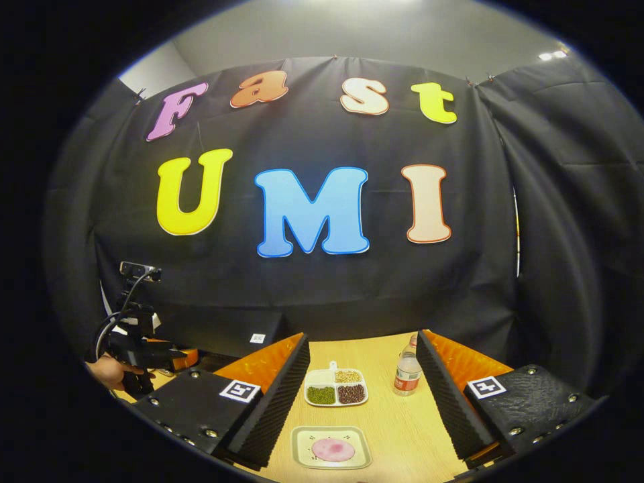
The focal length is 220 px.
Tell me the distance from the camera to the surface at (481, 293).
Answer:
~0.670 m
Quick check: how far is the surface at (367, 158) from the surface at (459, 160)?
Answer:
~0.390 m
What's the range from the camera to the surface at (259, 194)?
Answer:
~0.652 m
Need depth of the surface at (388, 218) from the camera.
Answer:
~0.666 m
